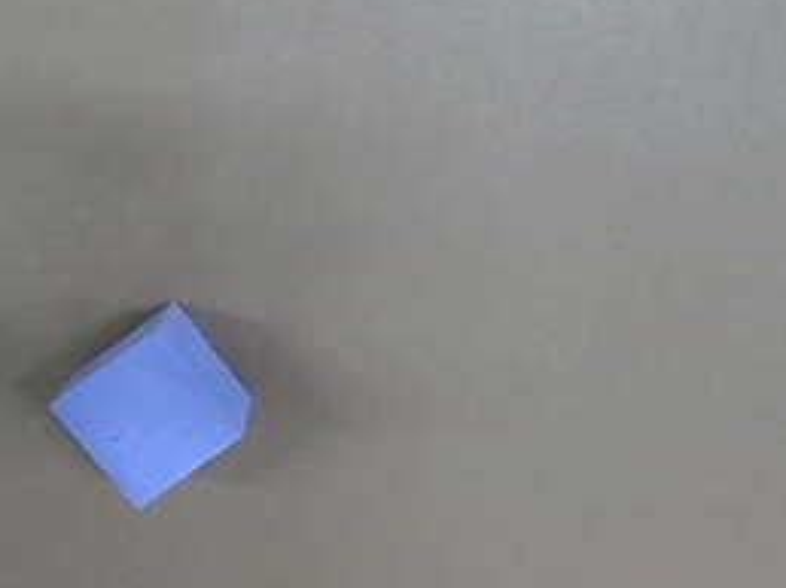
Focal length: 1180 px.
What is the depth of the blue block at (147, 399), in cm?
51.3
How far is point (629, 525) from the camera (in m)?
0.624
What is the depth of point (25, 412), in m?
0.569
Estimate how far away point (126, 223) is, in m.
0.547
